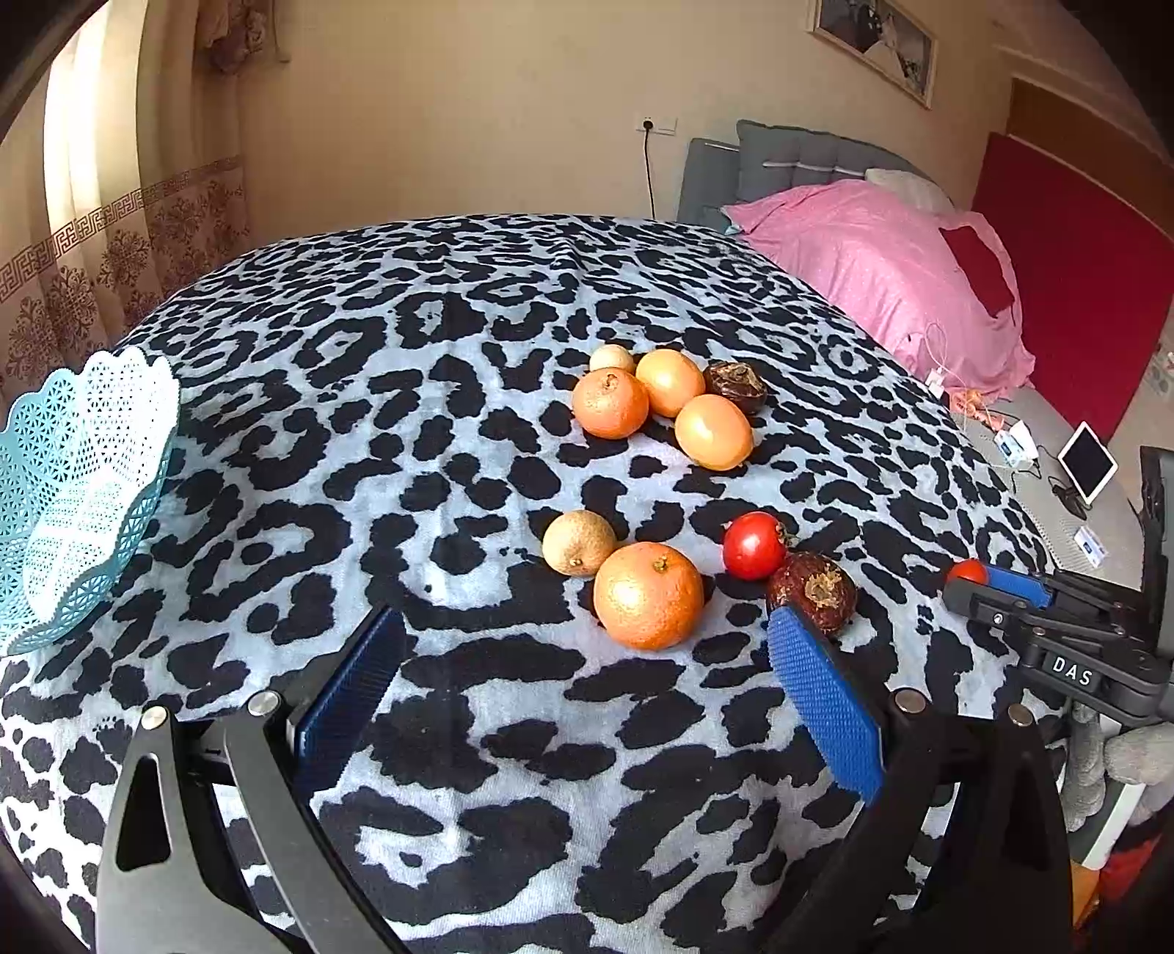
From the camera's point of view, which is nearer: the grey headboard or the tan round fruit at pixel column 577, row 544? -> tan round fruit
need width of the large orange at pixel column 650, row 597
Measure in meters. Number only. -> 0.039
